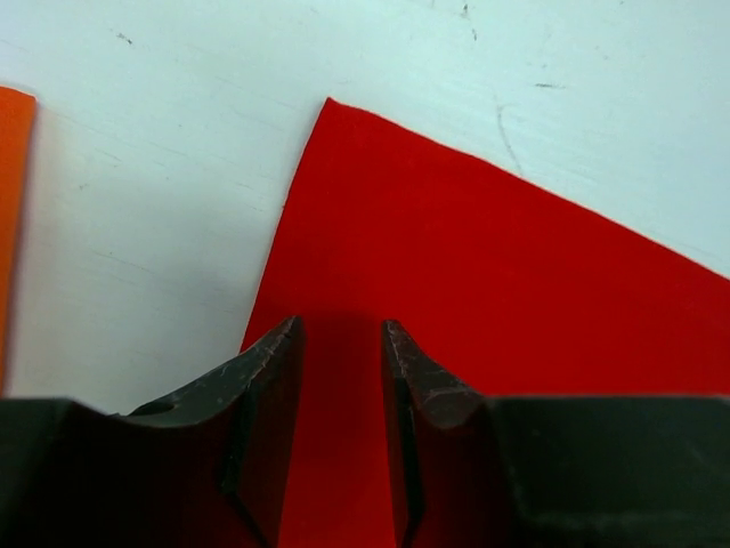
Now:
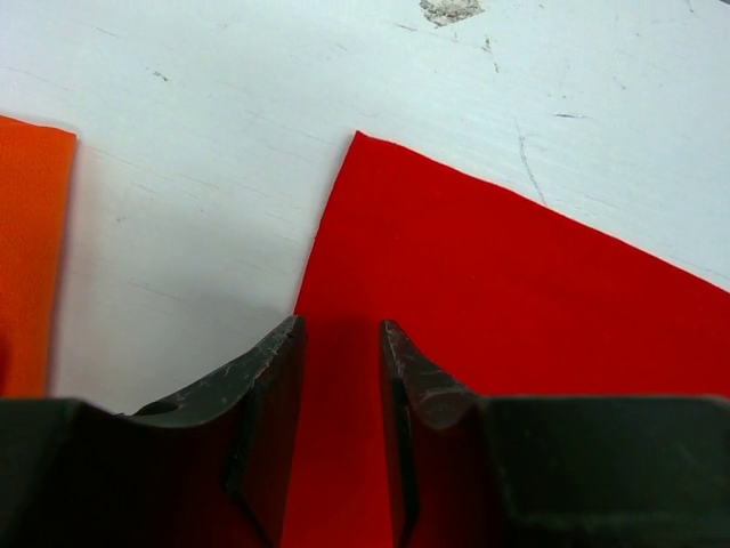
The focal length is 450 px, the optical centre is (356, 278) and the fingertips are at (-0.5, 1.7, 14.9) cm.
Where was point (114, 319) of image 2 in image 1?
[77, 292]
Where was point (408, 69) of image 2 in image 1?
[383, 34]
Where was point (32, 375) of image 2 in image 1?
out of view
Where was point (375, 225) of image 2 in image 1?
[346, 195]
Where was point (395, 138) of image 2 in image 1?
[368, 106]
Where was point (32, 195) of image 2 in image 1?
out of view
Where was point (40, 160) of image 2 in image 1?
out of view
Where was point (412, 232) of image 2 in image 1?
[384, 202]
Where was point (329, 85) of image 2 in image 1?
[300, 49]
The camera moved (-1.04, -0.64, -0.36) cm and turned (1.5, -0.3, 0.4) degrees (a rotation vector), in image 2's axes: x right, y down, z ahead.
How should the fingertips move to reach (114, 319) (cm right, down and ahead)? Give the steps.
Same point in image 1: (77, 292)
Lens distortion: small
With the camera's turn undone = (77, 292) rotated by (-1.5, 0.3, -0.4) degrees = (80, 306)
Disparity in x = 80 - 114 = -34 px
Pixels from centre = 80 - 356 = -276 px
Depth = (focal length · move right - pixels from centre · move ahead) / disparity = (450 · (-1.04) - (-276) · (-0.36)) / (-34) = (-468 - 99.36) / (-34) = -567.36 / (-34) = 16.7 cm
Right of the camera = (x - centre x) · depth / focal length = (114 - 356) · 16.7 / 450 = -9.0 cm
Down from the camera = (y - centre y) · depth / focal length = (319 - 278) · 16.7 / 450 = 1.5 cm
Offset = (right, down, depth) - fingertips = (-9.0, 1.5, 16.7) - (-0.5, 1.7, 14.9) = (-8.5, -0.2, 1.8) cm
Between the fingers? no
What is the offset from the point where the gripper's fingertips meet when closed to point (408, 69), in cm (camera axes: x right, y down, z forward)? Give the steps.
Same point in image 1: (383, 34)
Lens distortion: small
With the camera's turn undone = (383, 34) rotated by (-1.5, 0.3, -0.4) degrees = (383, 49)
Disparity in x = 383 - 408 = -25 px
Pixels from centre = 383 - 356 = 27 px
Depth = (focal length · move right - pixels from centre · move ahead) / disparity = (450 · (-1.04) - 27 · (-0.36)) / (-25) = (-468 - (-9.72)) / (-25) = -458.28 / (-25) = 18.3 cm
Right of the camera = (x - centre x) · depth / focal length = (408 - 356) · 18.3 / 450 = 2.1 cm
Down from the camera = (y - centre y) · depth / focal length = (69 - 278) · 18.3 / 450 = -8.5 cm
Offset = (right, down, depth) - fingertips = (2.1, -8.5, 18.3) - (-0.5, 1.7, 14.9) = (2.6, -10.2, 3.4) cm
Between the fingers? no
